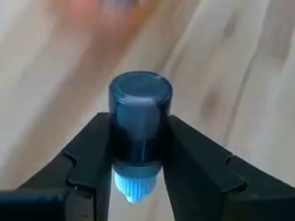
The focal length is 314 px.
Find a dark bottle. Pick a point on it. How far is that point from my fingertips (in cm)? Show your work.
Where the fingertips would meet: pixel (142, 131), depth ≈ 11.0 cm
Dark bottle: pixel (140, 124), depth ≈ 8.8 cm
Ahead = object depth − fingertip depth = 8.8 − 11.0 = -2.2 cm
Right of the fingertips ≈ -0.3 cm
Down from the fingertips ≈ -0.6 cm
Total distance = √(ahead² + right² + down²) = √((-2.2)² + (-0.3)² + (-0.6)²) = 2.3 cm
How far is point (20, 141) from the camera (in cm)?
29.0
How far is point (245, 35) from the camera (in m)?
0.395
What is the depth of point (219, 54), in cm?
37.5
